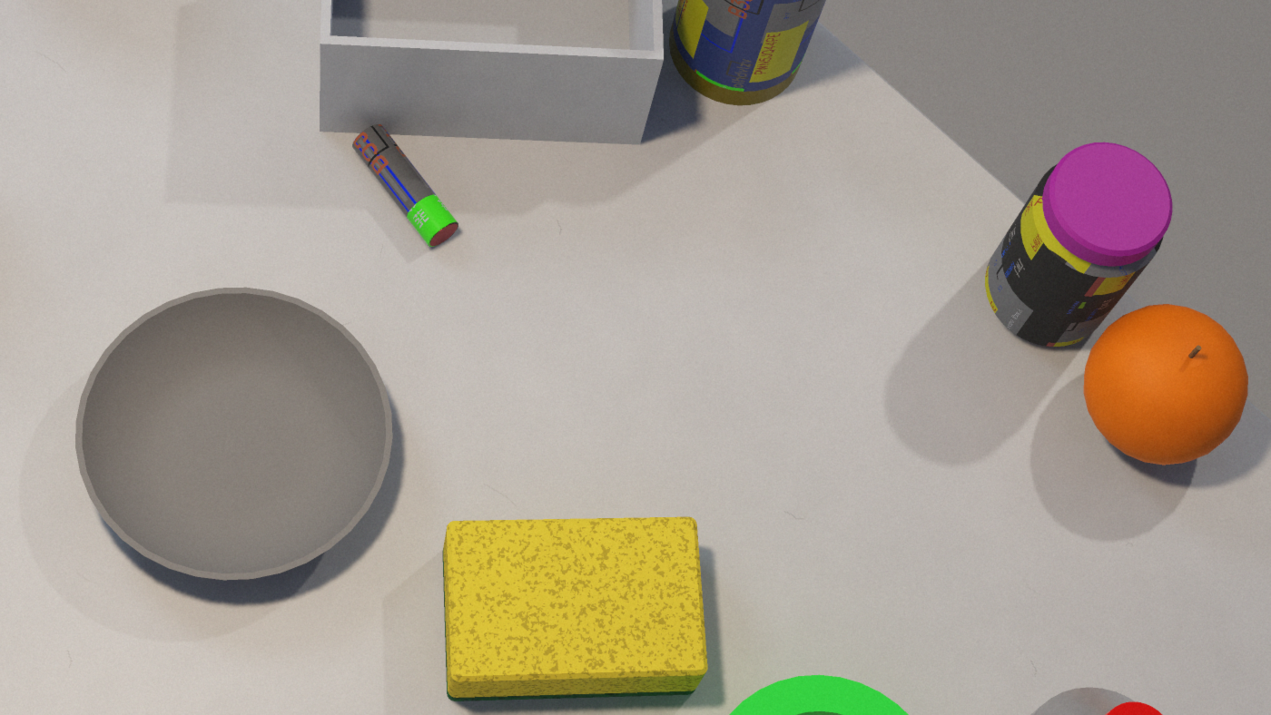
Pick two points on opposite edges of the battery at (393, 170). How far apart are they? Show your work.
Actual span: about 6.8 cm
Endpoints: (363, 131), (447, 239)
Apparent span = sqrt((447 - 363)^2 + (239 - 131)^2) = 137 px
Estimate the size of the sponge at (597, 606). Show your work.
Actual span: about 11.6 cm
Endpoints: (444, 611), (701, 604)
Apparent span = sqrt((701 - 444)^2 + (611 - 604)^2) = 257 px
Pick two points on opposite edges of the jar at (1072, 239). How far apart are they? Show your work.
Actual span: about 6.1 cm
Endpoints: (1023, 207), (1133, 281)
Apparent span = sqrt((1133 - 1023)^2 + (281 - 207)^2) = 133 px
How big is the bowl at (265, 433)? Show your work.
Actual span: about 14.2 cm
Endpoints: (75, 433), (391, 433)
Apparent span = 391 - 75 = 316 px
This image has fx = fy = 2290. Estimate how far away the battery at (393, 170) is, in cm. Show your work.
Distance = focal length * actual span / apparent span = 2290 * 6.8 / 137 = 113.7 cm
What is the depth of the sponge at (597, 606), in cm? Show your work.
Distance = focal length * actual span / apparent span = 2290 * 11.6 / 257 = 103.4 cm
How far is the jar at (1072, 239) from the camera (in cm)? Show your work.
Distance = focal length * actual span / apparent span = 2290 * 6.1 / 133 = 105.0 cm
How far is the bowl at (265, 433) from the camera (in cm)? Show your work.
Distance = focal length * actual span / apparent span = 2290 * 14.2 / 316 = 102.9 cm
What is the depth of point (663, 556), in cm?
103.7
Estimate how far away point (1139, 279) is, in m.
1.97
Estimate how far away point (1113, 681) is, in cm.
108.2
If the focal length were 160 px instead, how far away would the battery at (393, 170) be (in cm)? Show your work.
Distance = focal length * actual span / apparent span = 160 * 6.8 / 137 = 7.9 cm
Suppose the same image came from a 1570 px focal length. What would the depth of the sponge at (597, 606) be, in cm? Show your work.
Distance = focal length * actual span / apparent span = 1570 * 11.6 / 257 = 70.9 cm
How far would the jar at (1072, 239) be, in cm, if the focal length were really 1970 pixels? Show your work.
Distance = focal length * actual span / apparent span = 1970 * 6.1 / 133 = 90.4 cm
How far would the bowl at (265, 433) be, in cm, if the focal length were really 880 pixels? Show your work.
Distance = focal length * actual span / apparent span = 880 * 14.2 / 316 = 39.5 cm
